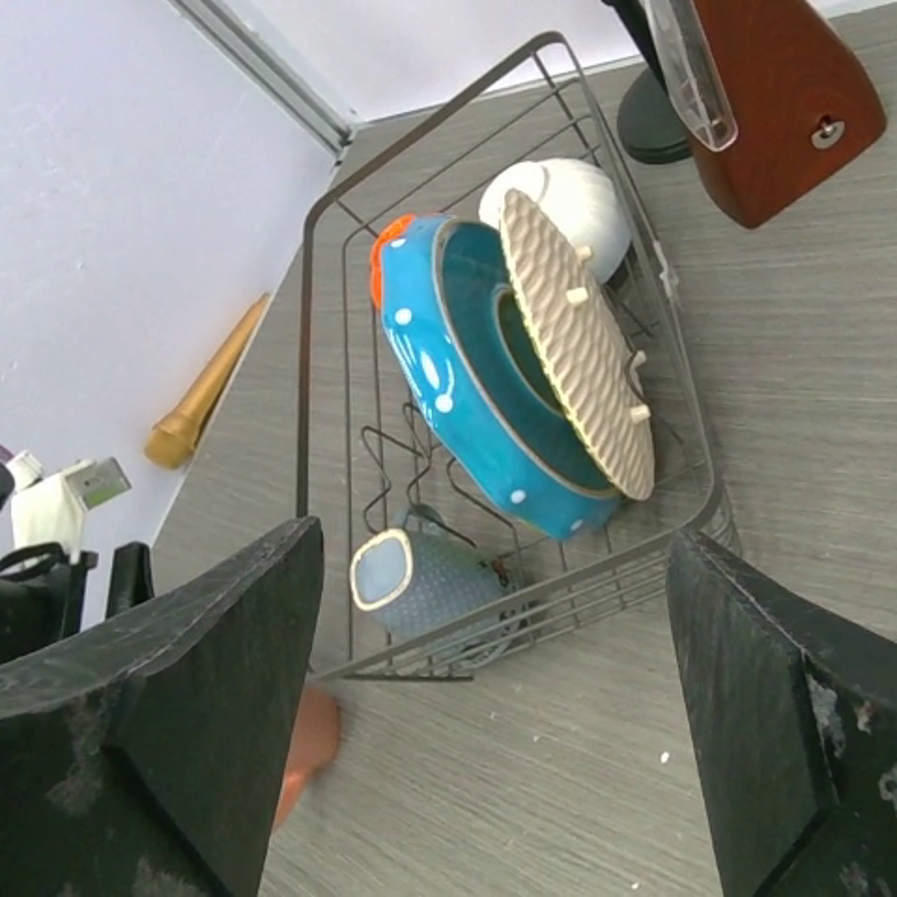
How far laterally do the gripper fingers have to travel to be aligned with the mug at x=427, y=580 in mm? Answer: left: 38
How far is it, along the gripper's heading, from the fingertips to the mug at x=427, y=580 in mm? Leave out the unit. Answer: 134
